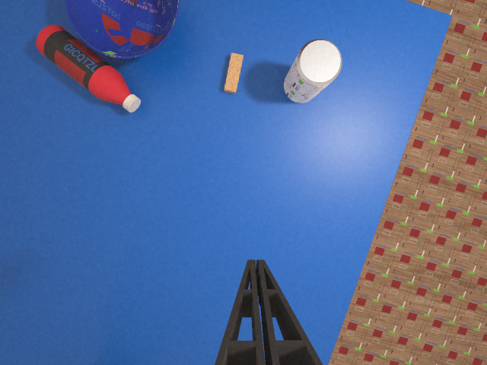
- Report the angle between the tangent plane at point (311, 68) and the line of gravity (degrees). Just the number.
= 90
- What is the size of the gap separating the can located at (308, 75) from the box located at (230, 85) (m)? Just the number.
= 0.084
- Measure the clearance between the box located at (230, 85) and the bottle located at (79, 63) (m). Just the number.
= 0.152
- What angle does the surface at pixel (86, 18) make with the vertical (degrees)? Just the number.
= 33
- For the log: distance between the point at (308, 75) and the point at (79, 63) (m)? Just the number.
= 0.373
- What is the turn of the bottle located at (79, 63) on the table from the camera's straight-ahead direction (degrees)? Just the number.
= 48
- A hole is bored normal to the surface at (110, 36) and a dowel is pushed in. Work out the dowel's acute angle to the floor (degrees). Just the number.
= 37
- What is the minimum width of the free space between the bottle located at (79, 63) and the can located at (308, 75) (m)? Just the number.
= 0.264
